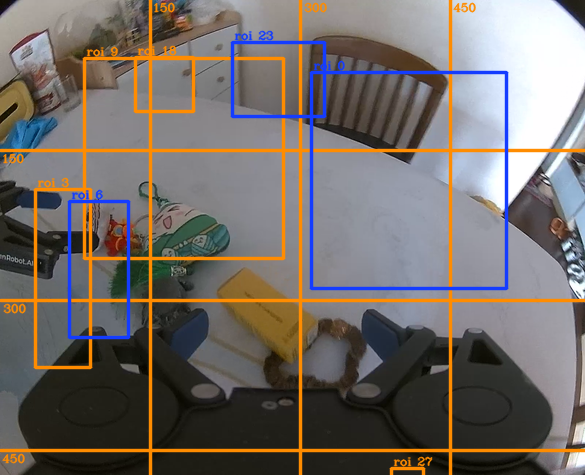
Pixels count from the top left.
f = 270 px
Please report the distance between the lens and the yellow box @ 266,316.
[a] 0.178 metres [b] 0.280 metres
[a] 0.178 metres
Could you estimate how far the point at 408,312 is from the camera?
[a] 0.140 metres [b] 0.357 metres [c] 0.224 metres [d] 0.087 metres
[c] 0.224 metres
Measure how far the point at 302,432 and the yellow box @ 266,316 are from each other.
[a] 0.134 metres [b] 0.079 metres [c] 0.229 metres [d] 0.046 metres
[a] 0.134 metres
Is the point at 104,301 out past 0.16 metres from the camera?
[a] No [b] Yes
[b] Yes
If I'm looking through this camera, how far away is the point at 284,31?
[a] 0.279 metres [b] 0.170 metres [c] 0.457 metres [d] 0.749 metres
[d] 0.749 metres
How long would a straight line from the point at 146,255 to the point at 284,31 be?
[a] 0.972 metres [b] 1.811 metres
[a] 0.972 metres
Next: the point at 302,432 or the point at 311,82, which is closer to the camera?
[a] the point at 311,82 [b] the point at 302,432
[b] the point at 302,432
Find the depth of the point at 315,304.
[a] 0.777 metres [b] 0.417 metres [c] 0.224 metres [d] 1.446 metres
[c] 0.224 metres
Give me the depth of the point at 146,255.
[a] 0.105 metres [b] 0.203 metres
[b] 0.203 metres
